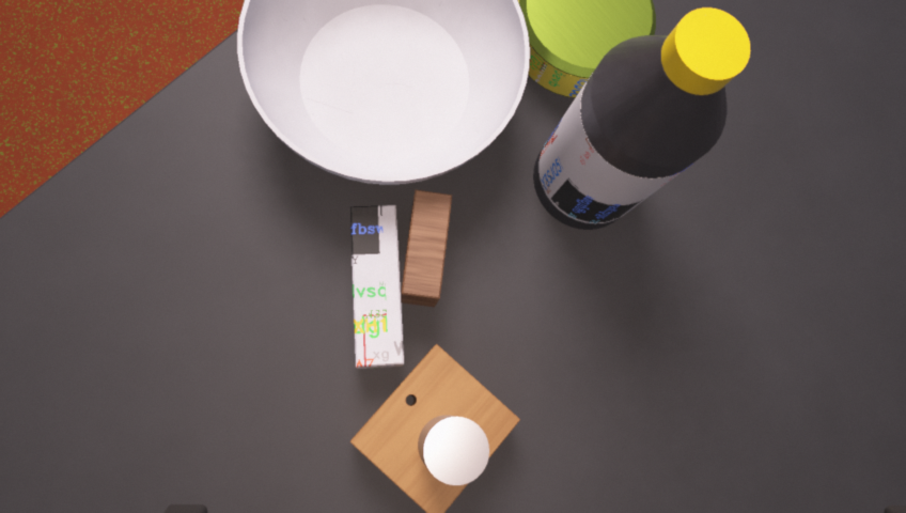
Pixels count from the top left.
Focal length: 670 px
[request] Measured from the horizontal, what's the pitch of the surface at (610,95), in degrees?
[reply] 59
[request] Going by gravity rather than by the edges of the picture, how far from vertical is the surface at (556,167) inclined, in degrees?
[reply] 0
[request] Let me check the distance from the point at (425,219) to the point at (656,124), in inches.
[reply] 5
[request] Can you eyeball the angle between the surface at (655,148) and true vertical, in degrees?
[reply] 31
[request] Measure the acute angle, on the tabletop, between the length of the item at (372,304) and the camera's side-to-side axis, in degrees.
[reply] 86
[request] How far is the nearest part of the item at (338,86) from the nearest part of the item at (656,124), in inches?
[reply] 1
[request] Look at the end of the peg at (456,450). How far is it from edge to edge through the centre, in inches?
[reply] 1
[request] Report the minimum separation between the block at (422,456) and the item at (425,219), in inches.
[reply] 1
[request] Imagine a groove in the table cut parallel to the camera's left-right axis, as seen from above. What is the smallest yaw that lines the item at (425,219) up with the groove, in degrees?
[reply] 83
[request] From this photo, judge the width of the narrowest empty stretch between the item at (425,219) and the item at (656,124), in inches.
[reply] 2
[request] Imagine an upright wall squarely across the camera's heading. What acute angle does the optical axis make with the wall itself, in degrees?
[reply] 14
